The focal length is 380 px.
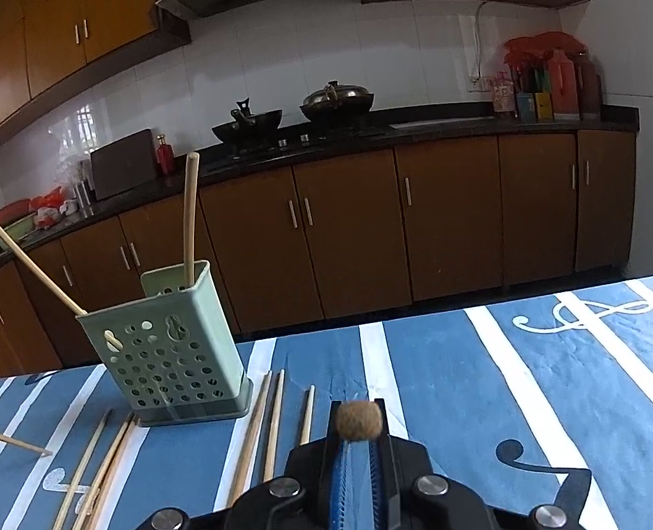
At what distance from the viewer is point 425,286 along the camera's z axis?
1.562 meters

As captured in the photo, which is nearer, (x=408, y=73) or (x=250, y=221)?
(x=250, y=221)

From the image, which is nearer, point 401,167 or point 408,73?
point 401,167

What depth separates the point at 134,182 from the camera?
73.14 inches

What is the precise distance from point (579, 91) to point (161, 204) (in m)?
1.924

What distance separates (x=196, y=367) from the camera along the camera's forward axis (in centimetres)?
32.2

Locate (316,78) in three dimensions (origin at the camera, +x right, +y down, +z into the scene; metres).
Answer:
(-0.065, -0.946, 1.764)

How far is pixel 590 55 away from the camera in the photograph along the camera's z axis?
4.621 feet

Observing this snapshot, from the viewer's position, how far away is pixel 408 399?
1.069 feet

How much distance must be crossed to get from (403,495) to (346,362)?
1.072 feet

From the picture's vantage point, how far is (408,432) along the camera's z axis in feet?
0.946

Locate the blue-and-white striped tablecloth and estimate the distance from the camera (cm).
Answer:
[637, 410], 23.3 cm

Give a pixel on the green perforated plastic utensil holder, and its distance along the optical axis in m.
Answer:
(169, 351), 0.313 m

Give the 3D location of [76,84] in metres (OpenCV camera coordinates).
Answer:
(-1.335, -1.006, 1.542)

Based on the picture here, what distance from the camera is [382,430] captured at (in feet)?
0.314

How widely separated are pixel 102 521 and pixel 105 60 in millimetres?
1914

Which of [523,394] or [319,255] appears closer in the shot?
[523,394]

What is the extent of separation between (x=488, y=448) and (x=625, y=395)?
0.493ft

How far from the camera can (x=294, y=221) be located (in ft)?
4.783
